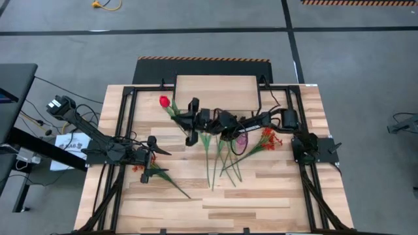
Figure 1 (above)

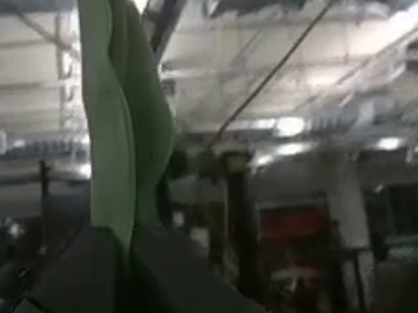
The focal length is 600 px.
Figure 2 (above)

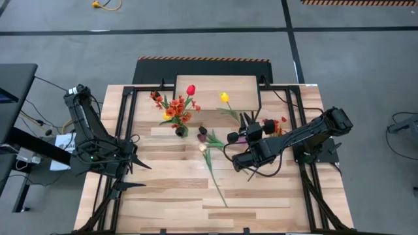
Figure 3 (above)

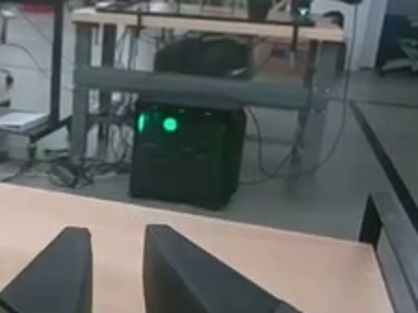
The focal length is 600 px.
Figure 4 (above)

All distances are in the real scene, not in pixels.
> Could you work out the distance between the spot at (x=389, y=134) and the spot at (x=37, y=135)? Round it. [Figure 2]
Just about 2.9 m.
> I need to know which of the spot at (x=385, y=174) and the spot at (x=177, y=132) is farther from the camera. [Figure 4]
The spot at (x=385, y=174) is the more distant one.
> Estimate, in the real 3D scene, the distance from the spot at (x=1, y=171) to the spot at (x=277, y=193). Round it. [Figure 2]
That's roughly 2.3 m.
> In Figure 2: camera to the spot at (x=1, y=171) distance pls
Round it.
That's 4.9 m.
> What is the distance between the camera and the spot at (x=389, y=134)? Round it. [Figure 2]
Looks like 5.5 m.
